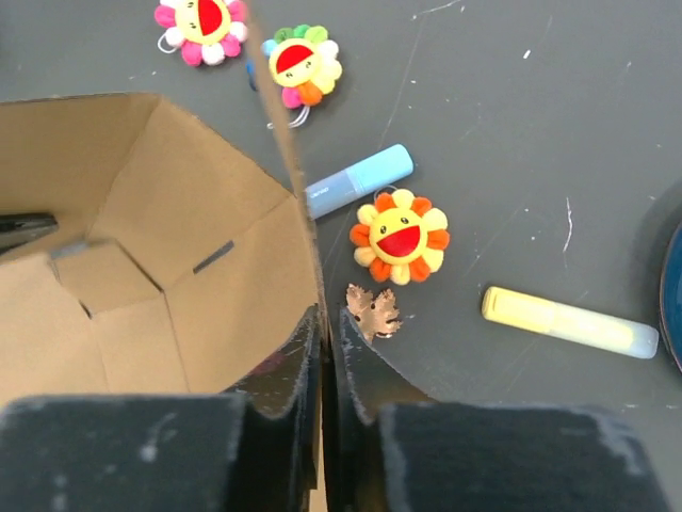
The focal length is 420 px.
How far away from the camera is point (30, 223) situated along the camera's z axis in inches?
7.73

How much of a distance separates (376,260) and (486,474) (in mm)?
264

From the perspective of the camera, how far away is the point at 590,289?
298mm

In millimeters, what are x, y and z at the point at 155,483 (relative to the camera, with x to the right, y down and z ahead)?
(-13, 16, 29)

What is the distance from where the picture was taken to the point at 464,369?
29.5 cm

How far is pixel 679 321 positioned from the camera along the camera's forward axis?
0.268m

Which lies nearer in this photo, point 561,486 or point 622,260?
point 561,486

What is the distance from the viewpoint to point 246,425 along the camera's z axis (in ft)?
0.105

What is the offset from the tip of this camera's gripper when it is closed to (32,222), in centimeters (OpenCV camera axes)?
(-14.4, -3.8, 4.9)

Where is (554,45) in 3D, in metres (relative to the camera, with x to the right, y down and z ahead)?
(0.165, -0.166, 0.319)

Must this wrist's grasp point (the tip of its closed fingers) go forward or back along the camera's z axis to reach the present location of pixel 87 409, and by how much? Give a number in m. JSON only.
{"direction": "back", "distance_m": 0.116}

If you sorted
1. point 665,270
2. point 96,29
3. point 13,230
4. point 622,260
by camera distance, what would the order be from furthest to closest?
point 96,29, point 622,260, point 665,270, point 13,230

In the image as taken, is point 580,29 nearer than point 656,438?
No

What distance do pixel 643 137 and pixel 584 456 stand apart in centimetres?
36.3

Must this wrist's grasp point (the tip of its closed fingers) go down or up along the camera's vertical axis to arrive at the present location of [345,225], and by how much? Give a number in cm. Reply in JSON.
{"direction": "up", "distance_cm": 4.5}

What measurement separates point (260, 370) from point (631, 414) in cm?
30.7

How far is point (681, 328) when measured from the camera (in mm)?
266

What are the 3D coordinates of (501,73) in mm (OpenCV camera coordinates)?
(123, -143, 318)

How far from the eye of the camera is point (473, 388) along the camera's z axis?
0.293m

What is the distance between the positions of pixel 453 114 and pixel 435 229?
0.096 metres

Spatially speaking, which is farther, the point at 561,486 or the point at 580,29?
the point at 580,29

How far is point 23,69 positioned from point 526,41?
0.402 metres

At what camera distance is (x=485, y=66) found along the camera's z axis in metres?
0.319

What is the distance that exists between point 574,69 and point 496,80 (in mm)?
61

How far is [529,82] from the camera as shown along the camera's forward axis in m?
0.317

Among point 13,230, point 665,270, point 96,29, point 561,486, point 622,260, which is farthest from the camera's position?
point 96,29

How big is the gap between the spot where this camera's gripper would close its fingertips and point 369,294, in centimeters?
15.3
